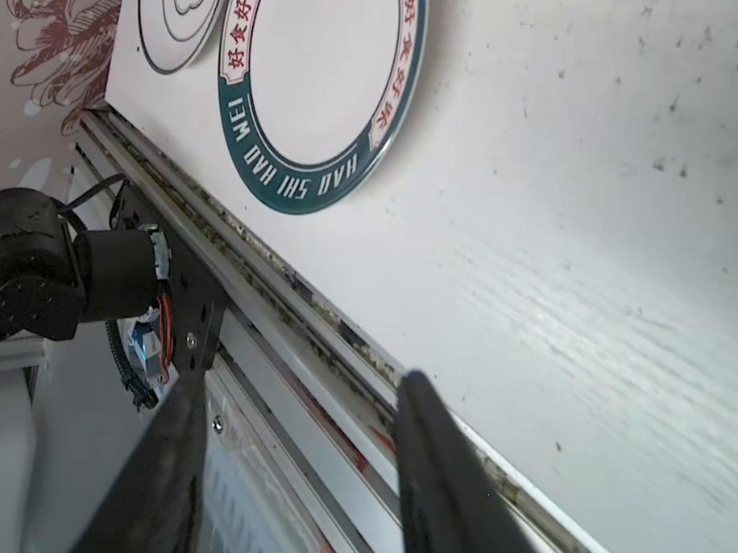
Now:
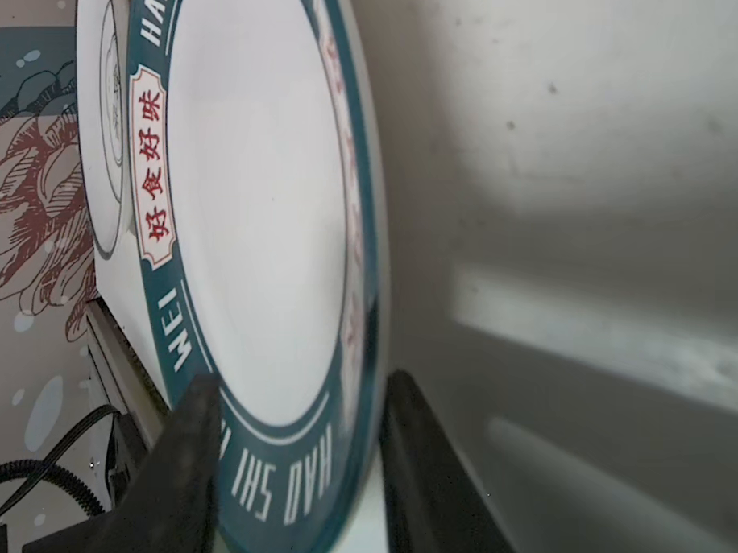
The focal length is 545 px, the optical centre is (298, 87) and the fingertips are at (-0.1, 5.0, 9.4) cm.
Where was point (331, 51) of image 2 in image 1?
[409, 4]
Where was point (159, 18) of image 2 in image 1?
out of view
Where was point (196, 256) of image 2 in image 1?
[262, 86]
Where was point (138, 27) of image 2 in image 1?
out of view
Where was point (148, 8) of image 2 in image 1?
out of view
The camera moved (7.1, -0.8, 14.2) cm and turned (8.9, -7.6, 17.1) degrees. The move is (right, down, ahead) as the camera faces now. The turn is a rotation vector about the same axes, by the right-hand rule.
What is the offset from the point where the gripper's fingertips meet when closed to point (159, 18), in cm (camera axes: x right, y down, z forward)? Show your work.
Same point in image 1: out of view, so can't triangulate
Depth ≈ 21.2 cm
Right of the camera ≈ -5.4 cm
Down from the camera ≈ -2.5 cm
From the fingertips = (right, down, depth) - fingertips = (-5.4, -2.5, 21.2) - (-0.1, 5.0, 9.4) = (-5.3, -7.5, 11.8) cm
If I closed now, would that point be between the fingertips? no
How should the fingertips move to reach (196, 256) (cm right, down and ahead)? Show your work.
Same point in image 1: (262, 86)
Lens distortion: small
Without the rotation = (262, 86) rotated by (-8.9, 7.6, -17.1) degrees = (347, 170)
Parallax in x = 347 - 196 = 151 px
Pixels from centre = 347 - 298 = 49 px
Depth = (focal length × move right - pixels from centre × move ahead) / parallax = (545 × 7.1 - 49 × 14.2) / 151 = (3869.5 - 695.8) / 151 = 3173.7 / 151 = 21.0 cm
Right of the camera ≈ -3.9 cm
Down from the camera ≈ 6.1 cm
From the fingertips = (right, down, depth) - fingertips = (-3.9, 6.1, 21.0) - (-0.1, 5.0, 9.4) = (-3.8, 1.1, 11.6) cm
If I closed now, would that point be between the fingertips? no
